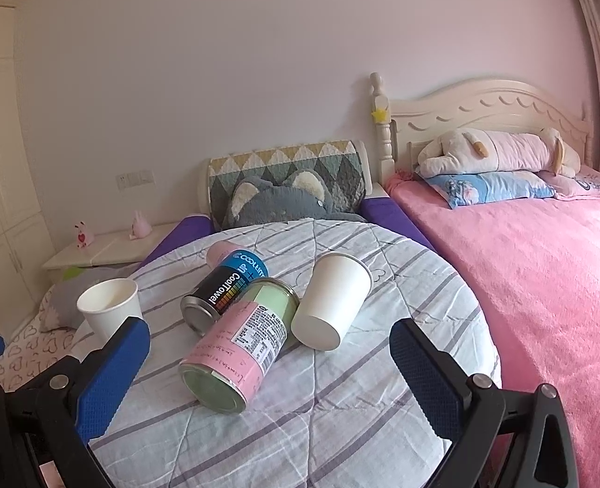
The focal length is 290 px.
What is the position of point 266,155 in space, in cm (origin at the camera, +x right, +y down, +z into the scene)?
(-14.5, -39.8, 124.3)

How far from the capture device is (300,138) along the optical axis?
51.70 inches

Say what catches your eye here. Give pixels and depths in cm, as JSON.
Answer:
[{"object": "pink-and-green can", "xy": [238, 346], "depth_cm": 22.1}, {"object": "striped quilt", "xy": [320, 446], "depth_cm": 18.3}, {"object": "upright white paper cup", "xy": [110, 309], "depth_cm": 23.1}, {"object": "black-and-blue CoolTowel can", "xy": [226, 287], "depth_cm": 31.9}, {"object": "tipped white paper cup", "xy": [332, 299], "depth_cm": 27.6}]

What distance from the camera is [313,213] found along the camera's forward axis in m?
1.078

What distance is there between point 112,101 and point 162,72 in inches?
13.80

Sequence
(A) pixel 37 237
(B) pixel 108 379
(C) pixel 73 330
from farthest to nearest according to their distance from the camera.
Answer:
(A) pixel 37 237 > (C) pixel 73 330 > (B) pixel 108 379

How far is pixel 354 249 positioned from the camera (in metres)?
0.473

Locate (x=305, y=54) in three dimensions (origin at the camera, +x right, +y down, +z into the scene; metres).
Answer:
(0.047, -0.876, 1.130)

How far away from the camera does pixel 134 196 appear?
4.703ft

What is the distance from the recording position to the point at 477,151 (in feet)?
3.359

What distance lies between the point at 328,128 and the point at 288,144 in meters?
0.211

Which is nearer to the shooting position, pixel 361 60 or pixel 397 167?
pixel 361 60

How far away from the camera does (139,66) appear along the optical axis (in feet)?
3.662

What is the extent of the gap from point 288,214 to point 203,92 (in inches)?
30.25

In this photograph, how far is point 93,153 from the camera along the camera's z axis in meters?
1.315

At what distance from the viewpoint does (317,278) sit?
30.9 cm

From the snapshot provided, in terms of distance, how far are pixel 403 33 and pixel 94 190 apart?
76.12 inches

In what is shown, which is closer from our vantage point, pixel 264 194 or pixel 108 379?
pixel 108 379
